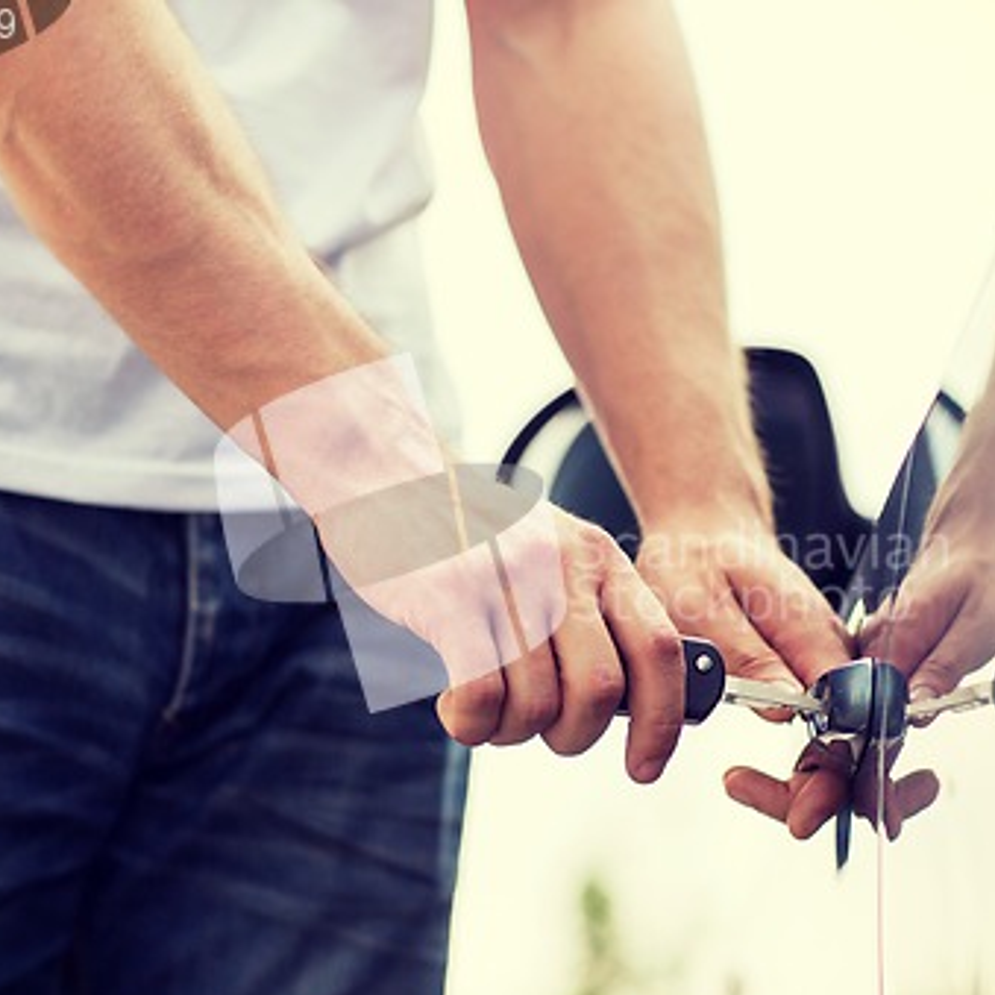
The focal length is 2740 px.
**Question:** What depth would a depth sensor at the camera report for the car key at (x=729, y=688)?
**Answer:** Approx. 79.8 cm.

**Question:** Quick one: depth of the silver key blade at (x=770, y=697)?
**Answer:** Approx. 81.1 cm.

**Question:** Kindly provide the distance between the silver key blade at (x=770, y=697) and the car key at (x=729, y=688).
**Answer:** Approx. 1.8 cm.

